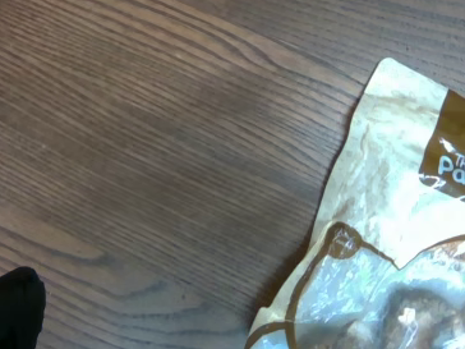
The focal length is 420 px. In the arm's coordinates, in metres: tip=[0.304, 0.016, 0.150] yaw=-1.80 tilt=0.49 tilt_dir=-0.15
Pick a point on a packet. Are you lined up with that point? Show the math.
Packet: pixel (464, 196)
Where the gripper would land: (265, 210)
Gap right in the image ≈ 0.105 m
Gap up in the image ≈ 0.012 m
Image right, in the arm's axes = (cos(yaw), sin(yaw)) = (cos(-1.80), sin(-1.80)) = (-0.227, -0.974)
Image up, in the arm's axes = (-sin(yaw), cos(yaw)) = (0.974, -0.227)
Move = gap right × image right + gap up × image up = 0.105 × (-0.227, -0.974) + 0.012 × (0.974, -0.227) = (-0.012, -0.105) m
Goal = tip + move = (0.304, 0.016) + (-0.012, -0.105) = (0.292, -0.089) m
Length of the move = √((-0.012)² + (-0.105)²) = 0.106 m
Lined up (within 0.02 m)? 0.106 ≥ 0.02, so no
